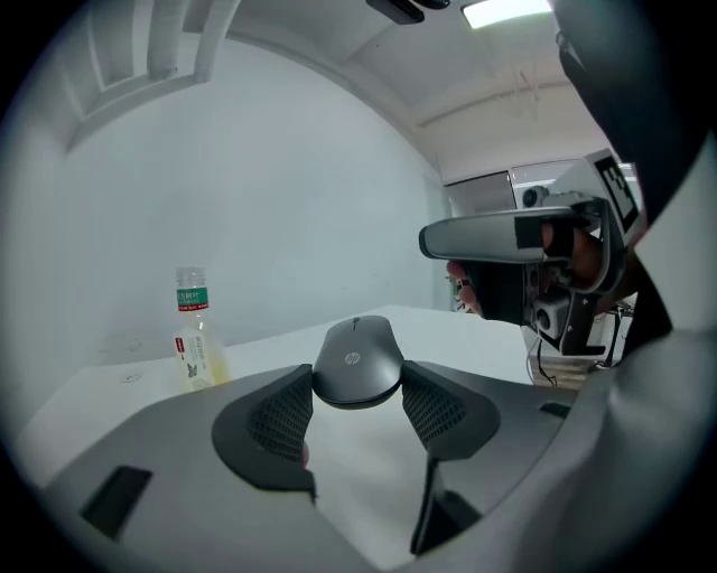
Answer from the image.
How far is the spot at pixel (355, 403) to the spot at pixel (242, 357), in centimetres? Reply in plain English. They're about 39.7 cm apart.
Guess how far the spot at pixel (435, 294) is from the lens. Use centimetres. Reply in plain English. Looks like 177.8 cm.
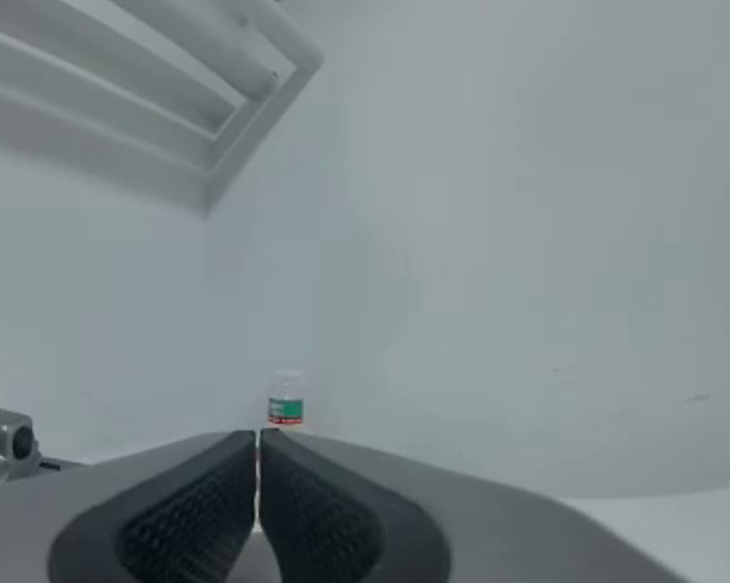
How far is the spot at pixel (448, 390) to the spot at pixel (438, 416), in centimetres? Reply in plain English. They're about 5.8 cm apart.
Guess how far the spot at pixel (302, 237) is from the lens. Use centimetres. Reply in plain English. Looks like 89.7 cm.
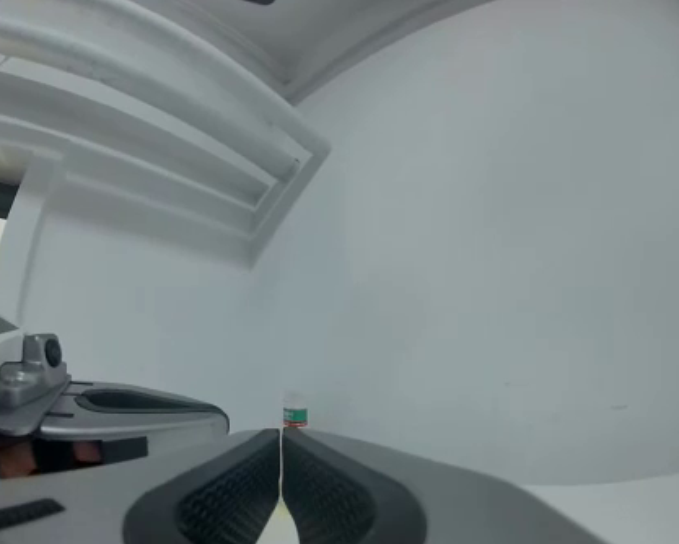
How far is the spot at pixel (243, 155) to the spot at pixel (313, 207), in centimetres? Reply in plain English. They're about 41.7 cm apart.
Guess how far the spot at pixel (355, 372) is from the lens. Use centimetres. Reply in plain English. Looks like 76.0 cm.
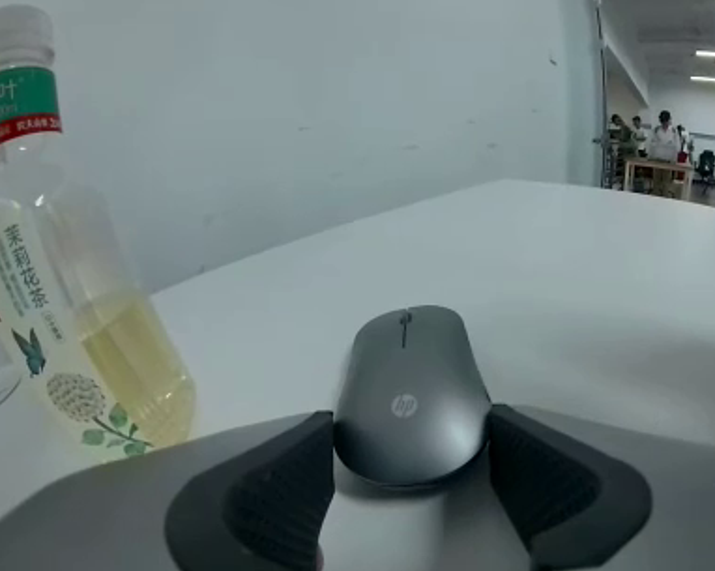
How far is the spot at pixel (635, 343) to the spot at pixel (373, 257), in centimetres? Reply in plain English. They're about 25.6 cm apart.
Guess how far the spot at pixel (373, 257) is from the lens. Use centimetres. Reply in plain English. Looks like 31.5 cm.
